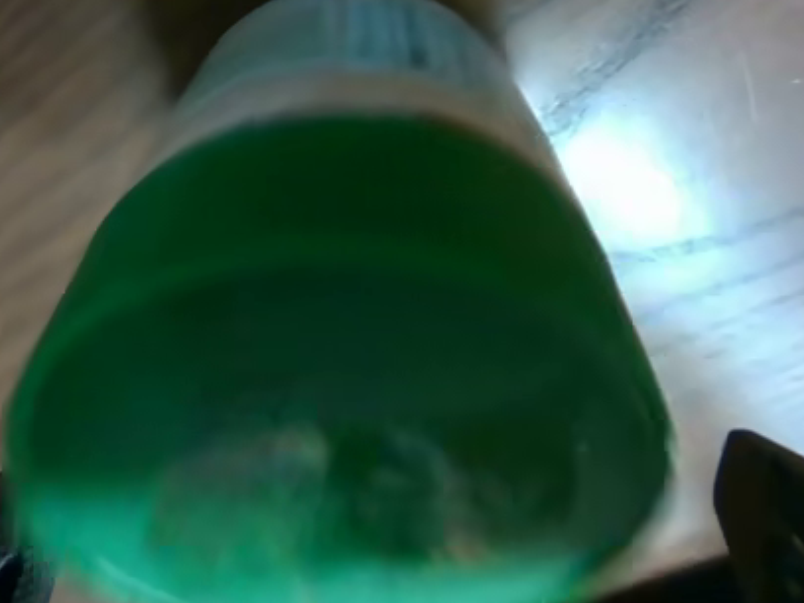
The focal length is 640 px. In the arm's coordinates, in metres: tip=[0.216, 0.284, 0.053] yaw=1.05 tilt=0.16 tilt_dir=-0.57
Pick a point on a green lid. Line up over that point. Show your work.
Green lid: at (268, 485)
Where the gripper would land: (378, 260)
Error right in the picture ~ -0.010 m
Error up in the picture ~ 0.026 m (as if seen from straight overhead; perspective puts the point's pixel below the landing spot)
Picture right, in the arm's axes = (cos(yaw), sin(yaw)) = (cos(1.05), sin(1.05)) = (0.498, 0.867)
Picture up, in the arm's axes = (-sin(yaw), cos(yaw)) = (-0.867, 0.498)
Move = error right * picture right + error up * picture up = -0.010 * (0.498, 0.867) + 0.026 * (-0.867, 0.498) = (-0.028, 0.004) m
New position = tip + move = (0.216, 0.284) + (-0.028, 0.004) = (0.188, 0.288) m
Distance to move = sqrt((-0.028)**2 + 0.004**2) = 0.028 m
Already lined up (within 0.02 m)? 0.028 >= 0.02, so no
